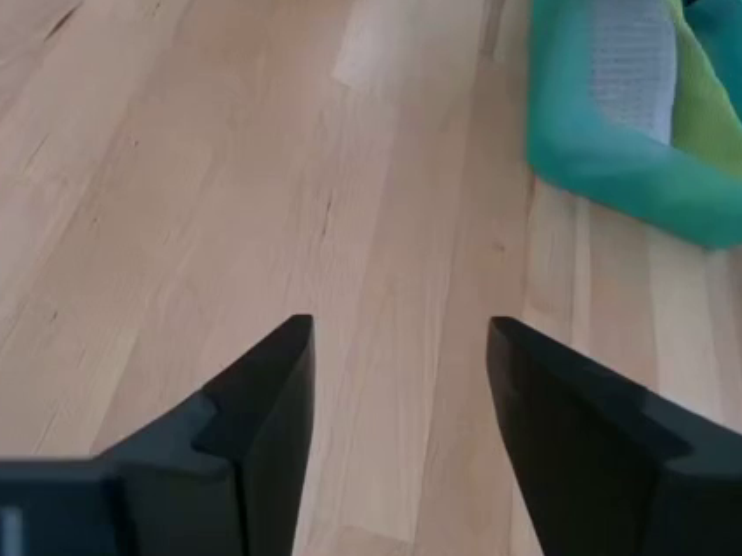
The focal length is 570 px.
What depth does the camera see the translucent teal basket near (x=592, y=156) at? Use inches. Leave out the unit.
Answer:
14.0
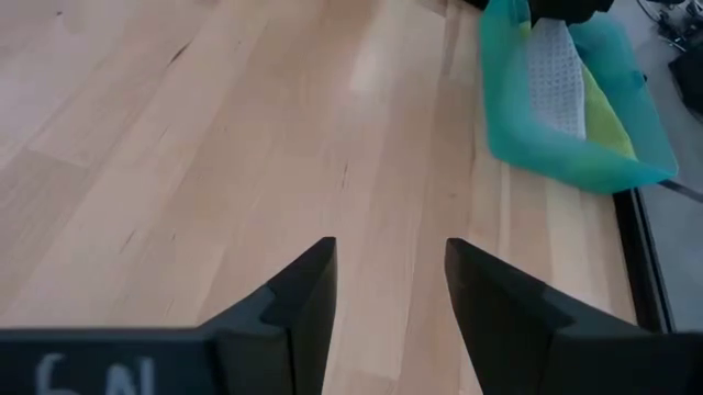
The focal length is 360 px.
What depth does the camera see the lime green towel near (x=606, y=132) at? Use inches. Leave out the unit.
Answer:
15.2
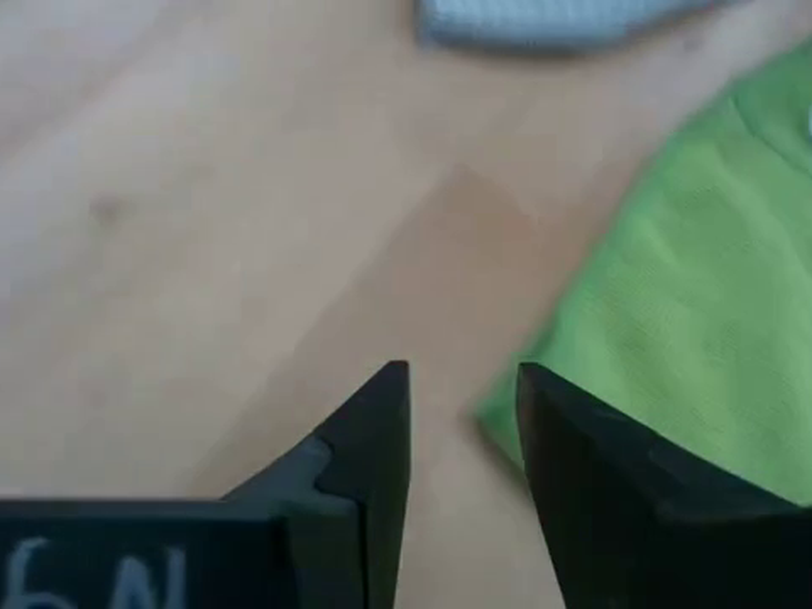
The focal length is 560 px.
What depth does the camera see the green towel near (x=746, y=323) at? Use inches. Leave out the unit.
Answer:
7.2
